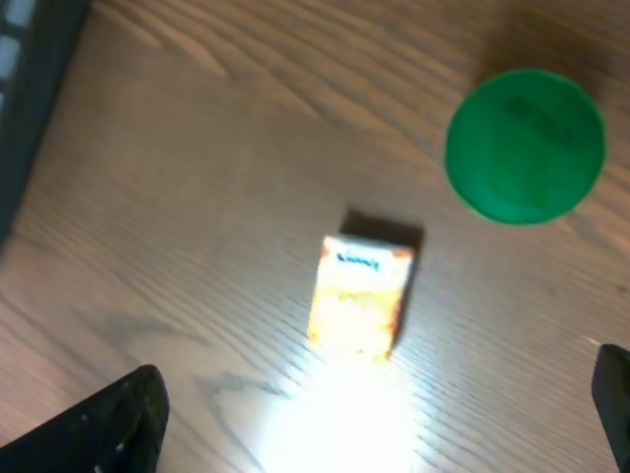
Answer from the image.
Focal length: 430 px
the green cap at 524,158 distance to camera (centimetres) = 17.6
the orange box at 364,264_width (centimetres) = 5.3
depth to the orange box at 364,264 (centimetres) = 25.6
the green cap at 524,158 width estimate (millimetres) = 63
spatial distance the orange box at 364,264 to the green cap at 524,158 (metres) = 0.115
